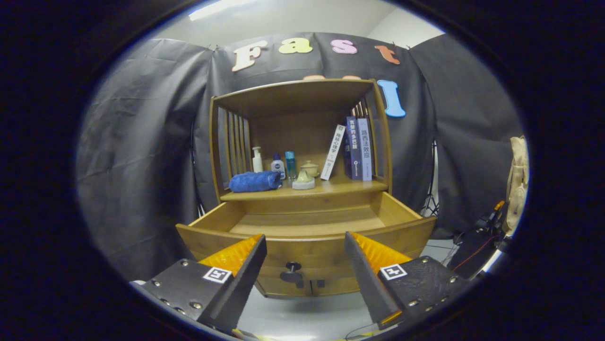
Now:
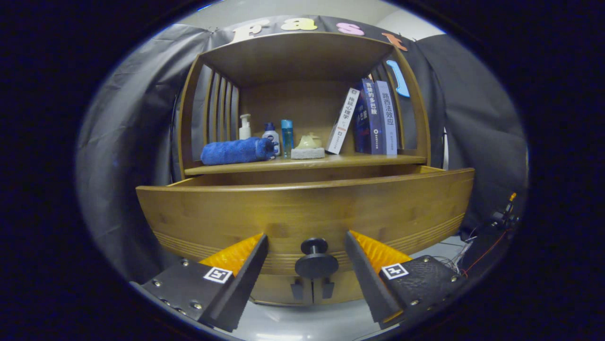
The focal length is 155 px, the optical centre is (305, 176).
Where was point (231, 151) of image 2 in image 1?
[252, 184]
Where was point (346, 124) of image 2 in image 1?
[334, 157]
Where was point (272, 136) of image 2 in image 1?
[279, 164]
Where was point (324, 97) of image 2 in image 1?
[319, 127]
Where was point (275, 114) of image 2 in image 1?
[280, 143]
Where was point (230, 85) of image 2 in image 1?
[241, 120]
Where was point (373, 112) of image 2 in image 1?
[354, 146]
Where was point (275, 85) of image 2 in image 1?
[279, 117]
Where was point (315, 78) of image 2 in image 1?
[311, 110]
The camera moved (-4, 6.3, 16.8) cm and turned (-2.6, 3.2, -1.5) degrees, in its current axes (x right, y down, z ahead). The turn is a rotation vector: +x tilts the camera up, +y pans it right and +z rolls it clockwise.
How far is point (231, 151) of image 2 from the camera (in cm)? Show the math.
Same point in image 1: (252, 184)
Lens distortion: too large to triangulate
Estimated depth ≈ 30.9 cm
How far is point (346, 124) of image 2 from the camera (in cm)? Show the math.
Same point in image 1: (334, 157)
Lens distortion: too large to triangulate
Estimated depth ≈ 42.4 cm
